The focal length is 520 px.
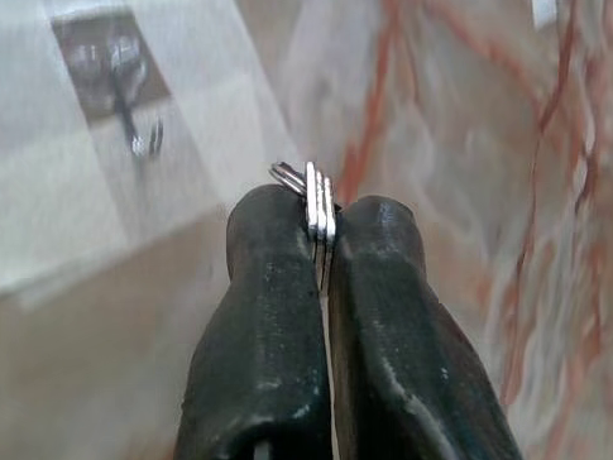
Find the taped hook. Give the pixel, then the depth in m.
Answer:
(121, 100), 0.131 m

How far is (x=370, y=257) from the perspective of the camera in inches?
2.95

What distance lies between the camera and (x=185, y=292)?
0.15 m

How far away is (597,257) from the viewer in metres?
0.39

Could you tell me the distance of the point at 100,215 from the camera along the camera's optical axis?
13.1 cm

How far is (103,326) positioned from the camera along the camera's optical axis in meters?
0.14

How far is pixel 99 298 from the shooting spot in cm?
13.3

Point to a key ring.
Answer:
[311,204]

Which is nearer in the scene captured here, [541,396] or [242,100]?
[242,100]

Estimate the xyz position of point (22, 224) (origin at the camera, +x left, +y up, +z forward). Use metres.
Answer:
(0.068, 0.001, 0.118)

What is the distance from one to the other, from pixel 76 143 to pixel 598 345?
40.9cm

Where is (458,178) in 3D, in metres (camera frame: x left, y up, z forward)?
(-0.071, 0.025, 0.247)

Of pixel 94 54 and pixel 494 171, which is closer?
pixel 94 54

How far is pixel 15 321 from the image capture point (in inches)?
4.71

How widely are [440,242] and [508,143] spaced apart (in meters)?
0.08

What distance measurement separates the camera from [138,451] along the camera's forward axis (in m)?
0.15

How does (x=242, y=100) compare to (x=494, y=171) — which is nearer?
(x=242, y=100)

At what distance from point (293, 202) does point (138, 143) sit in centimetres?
6.3
